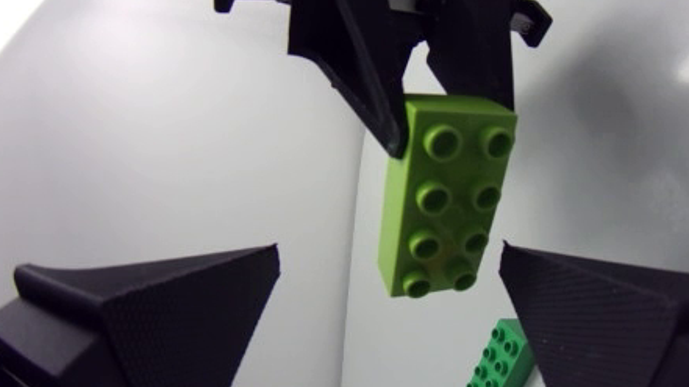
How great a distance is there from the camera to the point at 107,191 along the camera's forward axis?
620mm

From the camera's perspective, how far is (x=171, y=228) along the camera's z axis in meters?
0.640

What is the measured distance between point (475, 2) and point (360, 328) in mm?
518

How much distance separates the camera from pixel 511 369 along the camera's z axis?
178 mm

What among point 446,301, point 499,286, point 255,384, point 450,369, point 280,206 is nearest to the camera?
point 499,286

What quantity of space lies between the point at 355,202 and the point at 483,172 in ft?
2.243

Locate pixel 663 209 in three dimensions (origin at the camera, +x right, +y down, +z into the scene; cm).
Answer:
(14.8, 1.2, 11.7)

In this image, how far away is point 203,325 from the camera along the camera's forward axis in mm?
71

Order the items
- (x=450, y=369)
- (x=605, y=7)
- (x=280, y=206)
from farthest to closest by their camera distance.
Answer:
(x=280, y=206) > (x=450, y=369) > (x=605, y=7)

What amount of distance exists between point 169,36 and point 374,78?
943 millimetres

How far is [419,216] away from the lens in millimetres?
103

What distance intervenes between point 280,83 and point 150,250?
50.3 cm

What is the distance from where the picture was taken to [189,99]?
76.0cm

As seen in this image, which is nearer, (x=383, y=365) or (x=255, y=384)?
(x=383, y=365)

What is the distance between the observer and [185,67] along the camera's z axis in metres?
0.788

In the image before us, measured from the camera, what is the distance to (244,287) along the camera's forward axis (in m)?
0.090

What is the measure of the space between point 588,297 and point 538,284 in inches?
0.89

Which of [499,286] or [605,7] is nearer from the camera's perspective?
[605,7]

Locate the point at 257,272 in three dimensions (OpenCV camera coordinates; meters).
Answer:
(-0.025, 0.023, 0.099)

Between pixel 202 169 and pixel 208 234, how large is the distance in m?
0.142

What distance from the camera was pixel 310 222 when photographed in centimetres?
73.2

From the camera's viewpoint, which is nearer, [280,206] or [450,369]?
[450,369]

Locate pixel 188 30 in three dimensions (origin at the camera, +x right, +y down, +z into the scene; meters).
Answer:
(-0.444, -0.432, 0.836)
